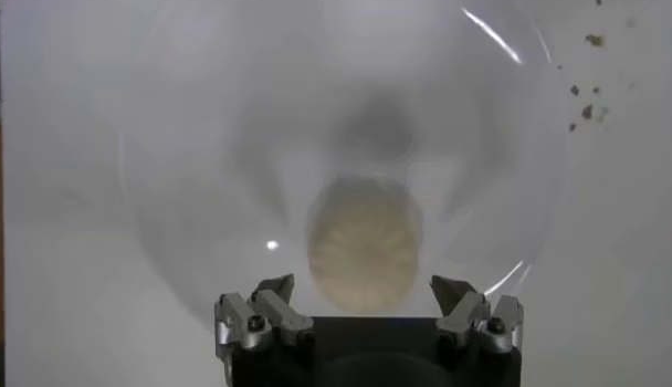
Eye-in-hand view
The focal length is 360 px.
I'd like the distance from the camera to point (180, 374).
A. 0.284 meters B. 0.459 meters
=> A. 0.284 meters
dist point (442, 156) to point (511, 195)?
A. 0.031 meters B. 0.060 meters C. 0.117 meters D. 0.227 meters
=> B. 0.060 meters
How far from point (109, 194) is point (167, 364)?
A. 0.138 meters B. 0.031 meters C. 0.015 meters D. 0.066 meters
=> A. 0.138 meters
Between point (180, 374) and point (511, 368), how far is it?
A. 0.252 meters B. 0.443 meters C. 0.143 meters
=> A. 0.252 meters
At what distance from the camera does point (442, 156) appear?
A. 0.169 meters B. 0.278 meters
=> B. 0.278 meters
